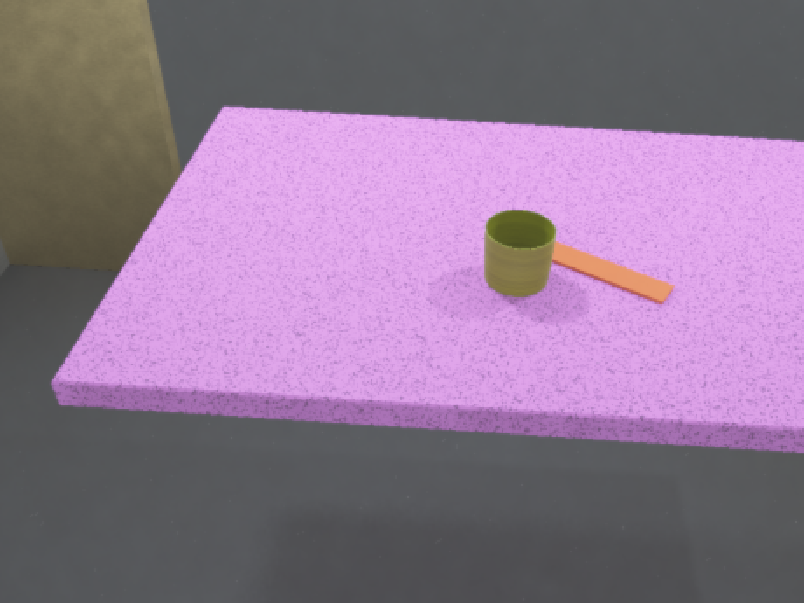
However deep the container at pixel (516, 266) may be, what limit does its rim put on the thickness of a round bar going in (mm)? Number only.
66
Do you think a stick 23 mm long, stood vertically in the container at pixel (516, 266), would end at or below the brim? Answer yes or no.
yes
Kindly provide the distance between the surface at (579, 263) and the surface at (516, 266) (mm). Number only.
94
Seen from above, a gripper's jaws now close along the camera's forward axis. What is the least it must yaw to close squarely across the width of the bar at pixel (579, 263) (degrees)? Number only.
36
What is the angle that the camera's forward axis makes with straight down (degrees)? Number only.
51
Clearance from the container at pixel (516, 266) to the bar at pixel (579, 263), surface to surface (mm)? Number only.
11
